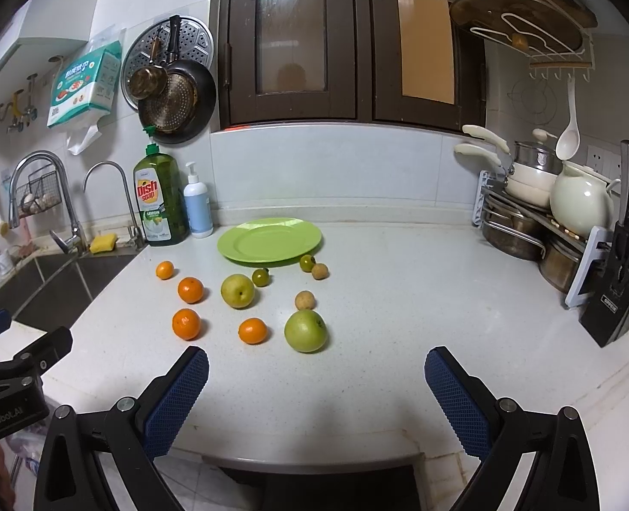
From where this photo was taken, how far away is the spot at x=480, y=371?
25.3cm
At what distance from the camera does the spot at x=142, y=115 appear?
50.3cm
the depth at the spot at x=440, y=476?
15.1cm
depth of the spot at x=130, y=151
58.1cm
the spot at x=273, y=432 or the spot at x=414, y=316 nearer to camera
The spot at x=273, y=432
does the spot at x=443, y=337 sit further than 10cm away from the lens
Yes
